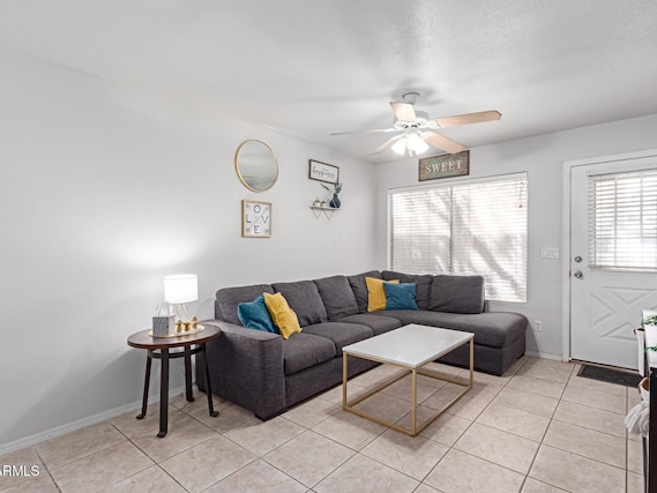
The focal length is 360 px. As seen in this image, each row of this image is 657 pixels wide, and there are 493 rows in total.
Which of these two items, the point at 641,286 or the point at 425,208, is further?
the point at 425,208

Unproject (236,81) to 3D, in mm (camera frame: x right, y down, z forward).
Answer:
(-679, -1213, 2622)

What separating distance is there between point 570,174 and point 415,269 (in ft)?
6.96

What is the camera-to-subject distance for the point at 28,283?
2.25 meters

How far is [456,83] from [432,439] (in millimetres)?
2468

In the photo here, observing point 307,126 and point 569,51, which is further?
point 307,126

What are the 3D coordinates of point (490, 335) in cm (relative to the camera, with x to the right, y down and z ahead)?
(154, 85, 341)

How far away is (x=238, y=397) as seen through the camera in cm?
269

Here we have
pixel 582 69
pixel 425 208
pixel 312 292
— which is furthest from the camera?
pixel 425 208

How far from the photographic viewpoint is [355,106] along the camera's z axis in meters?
3.06

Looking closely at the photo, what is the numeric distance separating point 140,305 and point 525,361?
3.77 meters

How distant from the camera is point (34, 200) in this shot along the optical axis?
227cm

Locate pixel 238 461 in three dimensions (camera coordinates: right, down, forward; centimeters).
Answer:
(-52, 124, 206)

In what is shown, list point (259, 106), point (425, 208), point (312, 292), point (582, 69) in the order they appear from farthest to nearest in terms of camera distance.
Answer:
point (425, 208)
point (312, 292)
point (259, 106)
point (582, 69)

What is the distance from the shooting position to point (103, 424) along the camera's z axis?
8.19 ft

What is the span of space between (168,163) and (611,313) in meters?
4.38

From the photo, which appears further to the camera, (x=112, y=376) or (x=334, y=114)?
(x=334, y=114)

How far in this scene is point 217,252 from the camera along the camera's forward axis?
3.29 meters

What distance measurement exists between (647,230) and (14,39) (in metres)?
5.08

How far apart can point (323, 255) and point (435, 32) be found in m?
2.85

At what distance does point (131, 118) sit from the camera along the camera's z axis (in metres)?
2.72

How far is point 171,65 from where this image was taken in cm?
239

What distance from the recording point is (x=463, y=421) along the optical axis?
2.51m
